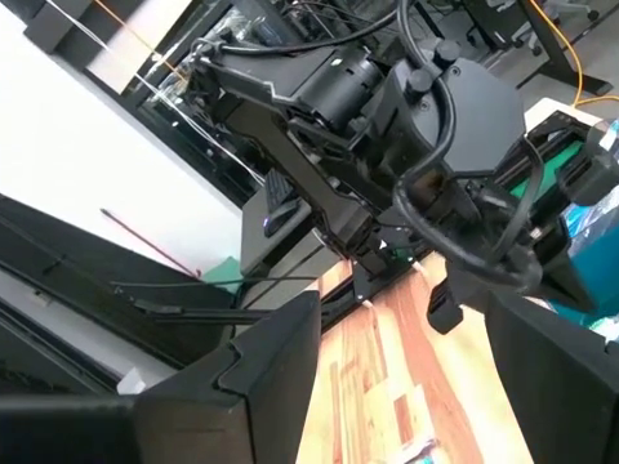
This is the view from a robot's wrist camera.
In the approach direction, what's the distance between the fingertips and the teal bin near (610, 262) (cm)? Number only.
26.8
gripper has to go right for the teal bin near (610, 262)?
Yes
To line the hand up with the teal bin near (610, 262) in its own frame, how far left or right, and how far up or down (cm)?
right by 22.0, then down by 11.2
